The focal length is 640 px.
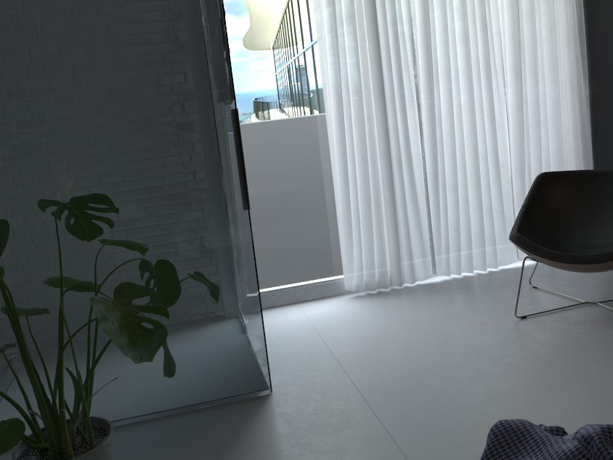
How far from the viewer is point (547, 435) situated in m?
1.20

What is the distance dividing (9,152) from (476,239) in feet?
9.61

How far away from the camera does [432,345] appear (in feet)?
10.6

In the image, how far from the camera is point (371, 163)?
4043 mm

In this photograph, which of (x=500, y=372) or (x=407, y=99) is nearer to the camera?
(x=500, y=372)

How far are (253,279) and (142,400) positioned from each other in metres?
0.69

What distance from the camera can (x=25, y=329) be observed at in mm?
2657

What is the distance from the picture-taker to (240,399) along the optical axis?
290cm

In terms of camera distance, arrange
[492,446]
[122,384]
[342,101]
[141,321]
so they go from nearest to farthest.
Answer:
[492,446] < [141,321] < [122,384] < [342,101]

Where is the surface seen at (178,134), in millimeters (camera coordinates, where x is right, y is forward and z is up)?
(-532, 2648, 399)

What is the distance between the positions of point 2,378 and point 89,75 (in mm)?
1277

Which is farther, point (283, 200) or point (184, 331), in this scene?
point (283, 200)

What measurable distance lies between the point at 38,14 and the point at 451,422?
7.34 ft

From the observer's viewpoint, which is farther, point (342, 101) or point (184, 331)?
point (342, 101)

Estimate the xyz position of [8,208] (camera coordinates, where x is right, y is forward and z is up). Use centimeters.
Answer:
(-118, 256, 9)

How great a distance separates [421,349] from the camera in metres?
3.20

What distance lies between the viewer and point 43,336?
8.78 feet

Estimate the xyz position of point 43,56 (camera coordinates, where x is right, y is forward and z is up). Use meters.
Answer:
(-1.03, 2.49, 0.68)

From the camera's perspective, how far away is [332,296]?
166 inches

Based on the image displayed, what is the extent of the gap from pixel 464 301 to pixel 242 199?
5.53ft

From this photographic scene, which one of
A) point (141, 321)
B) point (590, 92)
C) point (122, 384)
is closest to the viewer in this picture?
point (141, 321)

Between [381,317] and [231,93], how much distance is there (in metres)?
1.67

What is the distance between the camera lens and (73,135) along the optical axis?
2.56m
